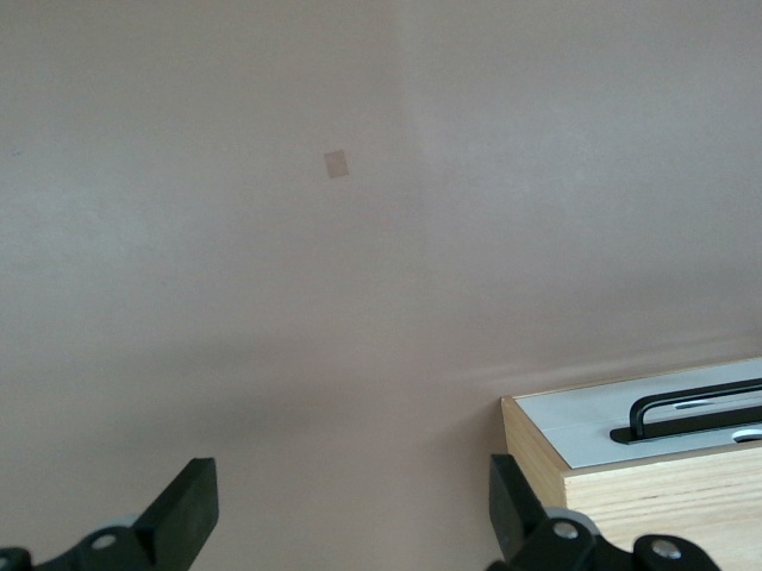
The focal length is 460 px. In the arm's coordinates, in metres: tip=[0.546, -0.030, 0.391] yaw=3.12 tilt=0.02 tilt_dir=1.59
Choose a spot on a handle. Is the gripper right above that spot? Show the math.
Handle: at (636, 433)
Going straight down, the gripper lands at: (376, 305)
Offset right in the picture ≈ 0.235 m
Offset up in the picture ≈ -0.099 m
Picture right, in the arm's axes = (cos(yaw), sin(yaw)) = (cos(3.12), sin(3.12)) = (-1.000, 0.022)
Picture up, in the arm's axes = (-sin(yaw), cos(yaw)) = (-0.022, -1.000)
Move = offset right × picture right + offset up × picture up = 0.235 × (-1.000, 0.022) + (-0.099) × (-0.022, -1.000) = (-0.233, 0.104) m
Target = tip + move = (0.546, -0.030) + (-0.233, 0.104) = (0.313, 0.074) m
Length of the move = √((-0.233)² + 0.104²) = 0.255 m
Lined up (within 0.02 m)? 0.255 ≥ 0.02, so no
